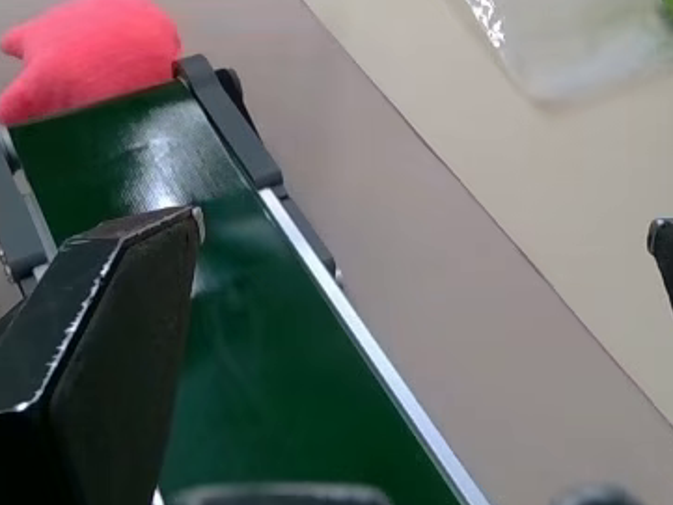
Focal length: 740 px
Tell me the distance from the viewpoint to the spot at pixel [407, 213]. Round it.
39 cm.
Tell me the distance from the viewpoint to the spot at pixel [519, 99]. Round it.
45 cm.
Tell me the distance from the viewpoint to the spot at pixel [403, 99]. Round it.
45 cm.
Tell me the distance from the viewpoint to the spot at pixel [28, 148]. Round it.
32 cm.
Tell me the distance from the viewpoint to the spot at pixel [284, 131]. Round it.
42 cm.
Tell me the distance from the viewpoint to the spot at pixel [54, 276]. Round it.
7 cm.
